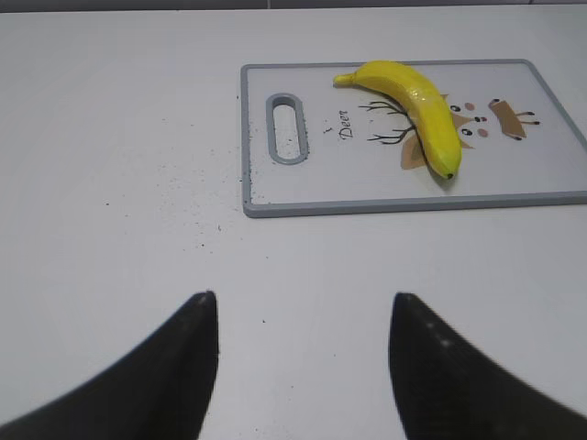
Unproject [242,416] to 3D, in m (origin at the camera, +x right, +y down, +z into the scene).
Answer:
(-0.036, 0.142, 0.307)

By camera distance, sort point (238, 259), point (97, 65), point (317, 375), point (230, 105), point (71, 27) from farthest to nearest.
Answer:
point (71, 27)
point (97, 65)
point (230, 105)
point (238, 259)
point (317, 375)

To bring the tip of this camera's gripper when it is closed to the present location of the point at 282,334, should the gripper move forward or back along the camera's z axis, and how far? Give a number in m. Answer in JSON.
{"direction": "forward", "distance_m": 0.223}

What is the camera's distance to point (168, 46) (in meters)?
0.582

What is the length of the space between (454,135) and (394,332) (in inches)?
14.11

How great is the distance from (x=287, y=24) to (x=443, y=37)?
209mm

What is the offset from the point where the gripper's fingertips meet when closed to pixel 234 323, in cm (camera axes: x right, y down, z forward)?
(-4.9, 5.7, 22.8)

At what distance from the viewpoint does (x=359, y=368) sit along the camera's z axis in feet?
1.072

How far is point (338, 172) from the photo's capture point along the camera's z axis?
0.441m

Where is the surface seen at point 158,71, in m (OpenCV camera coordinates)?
(-0.166, -0.164, 0.548)

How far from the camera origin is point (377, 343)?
0.339 metres

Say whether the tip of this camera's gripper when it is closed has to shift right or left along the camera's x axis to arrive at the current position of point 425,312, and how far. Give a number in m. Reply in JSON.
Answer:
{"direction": "right", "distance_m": 0.028}

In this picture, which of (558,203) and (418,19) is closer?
(558,203)

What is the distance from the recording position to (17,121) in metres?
0.490

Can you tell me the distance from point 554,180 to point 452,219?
0.370ft

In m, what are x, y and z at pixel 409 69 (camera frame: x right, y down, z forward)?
(0.125, -0.151, 0.496)

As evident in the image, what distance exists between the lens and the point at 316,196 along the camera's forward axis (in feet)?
1.387

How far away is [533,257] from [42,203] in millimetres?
440

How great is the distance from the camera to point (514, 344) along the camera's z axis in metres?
0.340

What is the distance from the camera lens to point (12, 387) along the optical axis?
316 mm

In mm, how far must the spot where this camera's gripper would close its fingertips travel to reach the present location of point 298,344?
229

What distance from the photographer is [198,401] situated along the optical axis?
10.2 cm

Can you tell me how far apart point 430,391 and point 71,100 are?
0.531 m

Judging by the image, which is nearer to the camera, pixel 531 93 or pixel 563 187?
pixel 563 187

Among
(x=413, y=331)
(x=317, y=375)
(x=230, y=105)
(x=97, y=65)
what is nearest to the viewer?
(x=413, y=331)

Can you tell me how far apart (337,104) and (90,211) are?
0.279 meters

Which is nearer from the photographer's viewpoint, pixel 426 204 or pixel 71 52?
pixel 426 204
